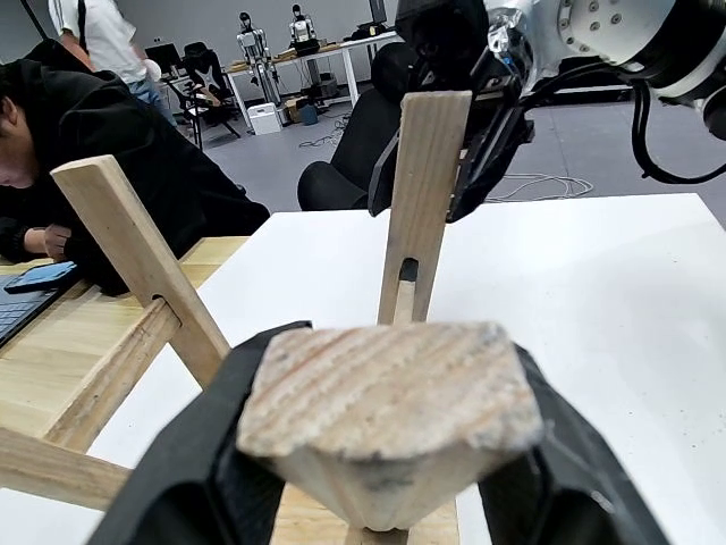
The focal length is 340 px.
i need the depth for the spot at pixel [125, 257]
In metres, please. Roughly 0.156 m.
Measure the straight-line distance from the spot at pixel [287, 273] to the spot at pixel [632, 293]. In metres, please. Roughly 0.400 m.
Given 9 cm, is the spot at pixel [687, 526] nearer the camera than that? No.
